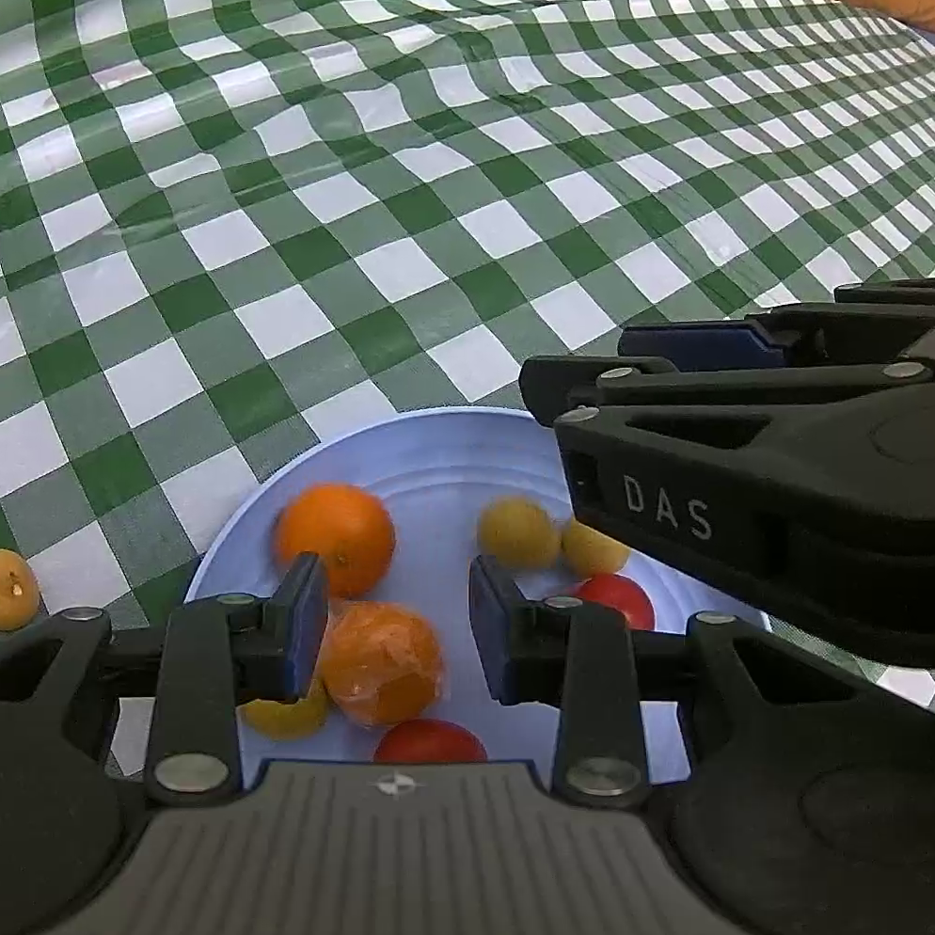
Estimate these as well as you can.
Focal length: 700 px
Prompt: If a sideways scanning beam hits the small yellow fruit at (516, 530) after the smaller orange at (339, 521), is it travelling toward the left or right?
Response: right

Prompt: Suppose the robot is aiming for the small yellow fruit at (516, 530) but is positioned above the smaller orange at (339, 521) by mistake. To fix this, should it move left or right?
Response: right

